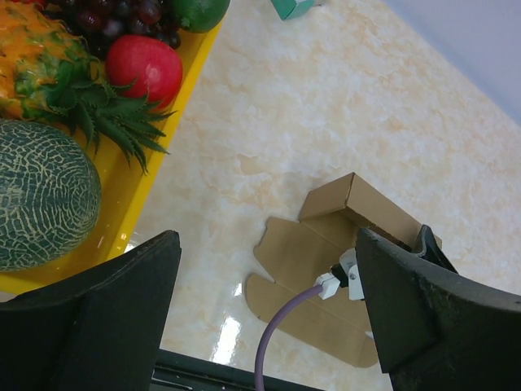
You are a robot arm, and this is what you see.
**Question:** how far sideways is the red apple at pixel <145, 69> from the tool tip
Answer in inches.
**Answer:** 4.7 in left.

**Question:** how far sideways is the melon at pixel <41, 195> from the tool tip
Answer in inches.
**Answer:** 6.1 in left.

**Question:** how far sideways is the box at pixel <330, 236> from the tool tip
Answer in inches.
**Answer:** 3.7 in right.

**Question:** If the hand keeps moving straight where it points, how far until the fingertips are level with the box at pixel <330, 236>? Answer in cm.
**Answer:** ~17.7 cm.

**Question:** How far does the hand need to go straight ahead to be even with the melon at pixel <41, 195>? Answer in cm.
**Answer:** ~5.6 cm.

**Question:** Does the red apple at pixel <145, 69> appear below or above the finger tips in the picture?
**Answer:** Above.

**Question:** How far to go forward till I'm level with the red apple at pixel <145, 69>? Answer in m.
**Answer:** ~0.212 m.

